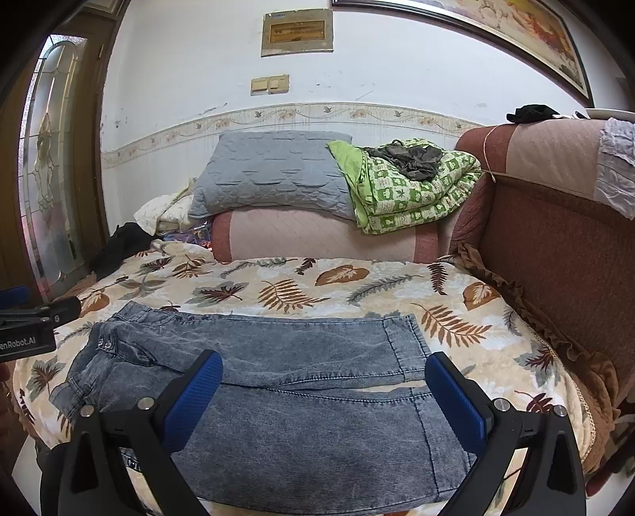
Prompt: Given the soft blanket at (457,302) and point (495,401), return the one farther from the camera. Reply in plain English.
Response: The soft blanket at (457,302) sits farther back.

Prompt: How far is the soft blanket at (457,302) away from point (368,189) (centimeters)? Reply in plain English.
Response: About 38.6 centimetres apart.

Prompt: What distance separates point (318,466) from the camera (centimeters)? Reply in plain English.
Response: Point (318,466) sits about 20.9 centimetres away.

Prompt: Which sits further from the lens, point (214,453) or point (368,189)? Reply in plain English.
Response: It's point (368,189).

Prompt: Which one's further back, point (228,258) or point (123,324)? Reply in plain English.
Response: Point (228,258), it's more distant.

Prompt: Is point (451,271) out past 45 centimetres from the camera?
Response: yes

